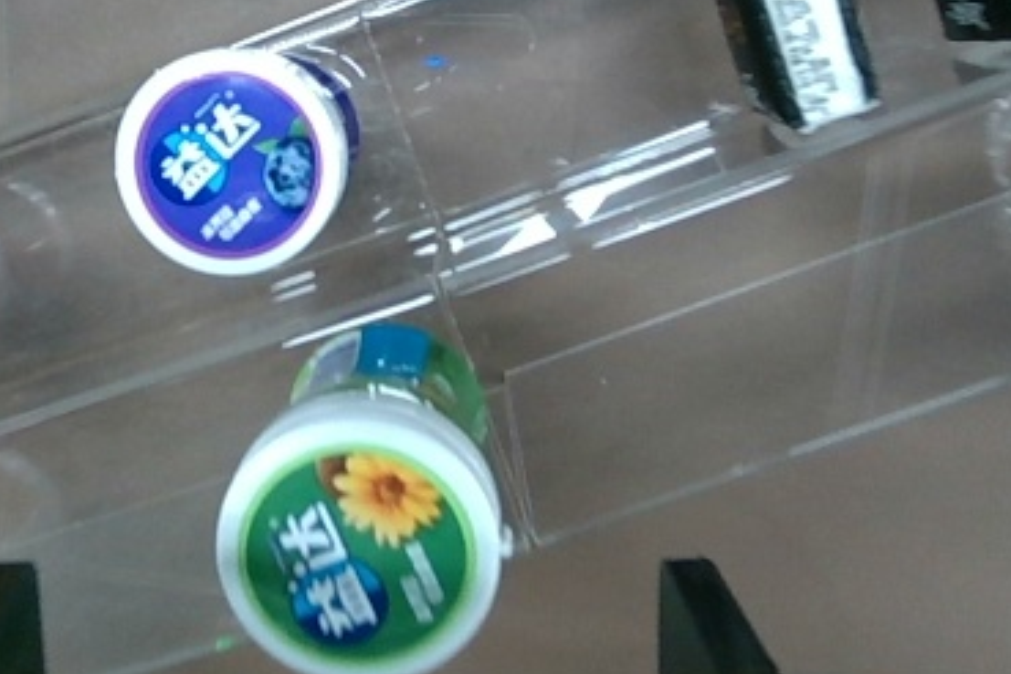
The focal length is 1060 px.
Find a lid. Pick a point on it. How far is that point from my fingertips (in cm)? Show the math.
Where the fingertips would meet: pixel (359, 572), depth: about 15.5 cm
Lid: pixel (234, 154), depth: about 25.2 cm
Ahead = object depth - fingertip depth = 25.2 - 15.5 = 9.7 cm
Right of the fingertips: about -3.6 cm
Down from the fingertips: about -6.6 cm
Distance = sqrt(ahead^2 + right^2 + down^2) = sqrt(9.7^2 + (-3.6)^2 + (-6.6)^2) = 12.3 cm
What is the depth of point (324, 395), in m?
0.211
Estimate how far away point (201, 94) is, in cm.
25.0
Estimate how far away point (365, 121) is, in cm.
41.8
